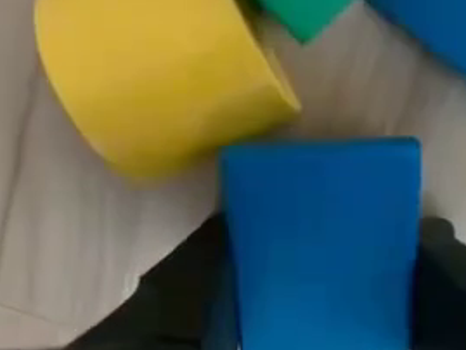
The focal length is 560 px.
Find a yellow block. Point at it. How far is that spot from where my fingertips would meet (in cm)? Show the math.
Where the fingertips would meet: pixel (323, 240), depth ≈ 10.9 cm
Yellow block: pixel (172, 89), depth ≈ 8.1 cm
Ahead = object depth − fingertip depth = 8.1 − 10.9 = -2.8 cm
Right of the fingertips ≈ -2.5 cm
Down from the fingertips ≈ -2.6 cm
Straight-line distance = √(ahead² + right² + down²) = √((-2.8)² + (-2.5)² + (-2.6)²) = 4.6 cm
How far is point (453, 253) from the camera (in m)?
0.089
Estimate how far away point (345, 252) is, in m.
0.090
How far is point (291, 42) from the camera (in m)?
0.097
